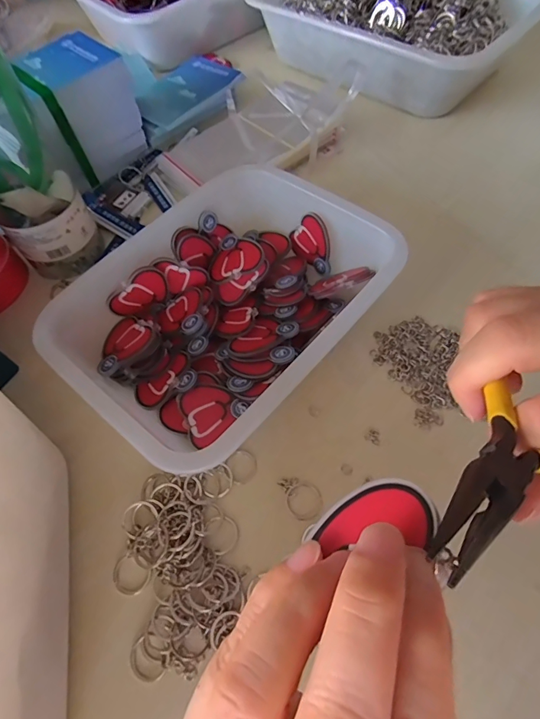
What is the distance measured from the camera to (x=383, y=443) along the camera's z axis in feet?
0.989

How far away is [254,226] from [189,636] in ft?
1.097

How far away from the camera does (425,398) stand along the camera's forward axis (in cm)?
31.4

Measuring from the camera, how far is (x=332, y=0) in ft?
1.575

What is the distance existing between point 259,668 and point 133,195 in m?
0.460

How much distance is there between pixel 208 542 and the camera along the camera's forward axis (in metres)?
0.273

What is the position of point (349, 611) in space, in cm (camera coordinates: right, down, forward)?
(1.7, 5.5, 8.9)

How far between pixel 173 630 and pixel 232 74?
588 mm

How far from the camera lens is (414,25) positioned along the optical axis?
457 mm

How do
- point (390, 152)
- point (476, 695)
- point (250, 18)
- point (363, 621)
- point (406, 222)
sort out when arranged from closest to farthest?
1. point (363, 621)
2. point (476, 695)
3. point (406, 222)
4. point (390, 152)
5. point (250, 18)

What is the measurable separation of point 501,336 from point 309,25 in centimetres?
50.8

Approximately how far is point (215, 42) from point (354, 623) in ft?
2.405

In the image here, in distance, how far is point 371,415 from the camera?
0.313 metres

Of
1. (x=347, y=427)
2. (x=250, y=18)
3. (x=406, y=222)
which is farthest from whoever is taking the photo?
(x=250, y=18)

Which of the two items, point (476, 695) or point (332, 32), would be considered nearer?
point (476, 695)

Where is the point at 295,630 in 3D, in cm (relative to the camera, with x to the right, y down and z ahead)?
(0.6, 6.2, 9.4)

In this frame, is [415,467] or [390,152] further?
[390,152]

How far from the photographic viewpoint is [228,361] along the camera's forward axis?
316 mm

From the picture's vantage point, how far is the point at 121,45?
1.965 feet

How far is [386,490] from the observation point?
12.7 cm

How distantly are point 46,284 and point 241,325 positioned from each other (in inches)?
8.58

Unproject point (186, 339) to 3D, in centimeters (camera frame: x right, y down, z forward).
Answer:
(-6.8, -1.6, 33.3)

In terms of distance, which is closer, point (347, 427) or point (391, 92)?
point (347, 427)
